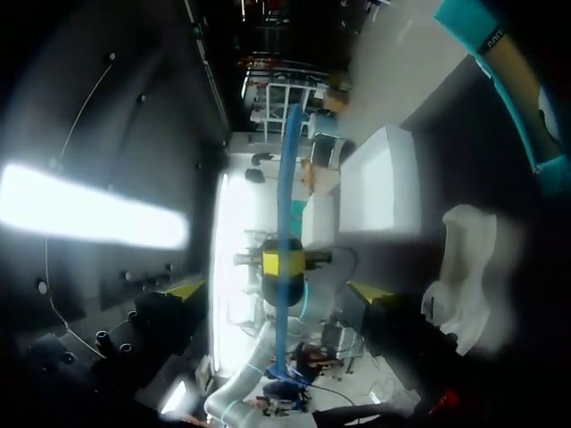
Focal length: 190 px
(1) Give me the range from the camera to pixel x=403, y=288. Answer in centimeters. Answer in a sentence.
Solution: The depth of pixel x=403, y=288 is 41.8 cm.
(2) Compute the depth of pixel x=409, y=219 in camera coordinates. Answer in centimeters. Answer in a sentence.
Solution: The distance between the lens and pixel x=409, y=219 is 38.7 cm.
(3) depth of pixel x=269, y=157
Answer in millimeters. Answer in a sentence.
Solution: Relative to the camera, pixel x=269, y=157 sits at a depth of 4727 mm.
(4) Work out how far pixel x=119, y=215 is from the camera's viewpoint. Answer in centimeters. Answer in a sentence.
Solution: Pixel x=119, y=215 is at a depth of 116.1 cm.
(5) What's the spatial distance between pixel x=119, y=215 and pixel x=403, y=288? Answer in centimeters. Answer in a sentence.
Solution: The real-world distance between pixel x=119, y=215 and pixel x=403, y=288 is approximately 187.0 cm.
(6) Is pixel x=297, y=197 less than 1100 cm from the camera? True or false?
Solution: true
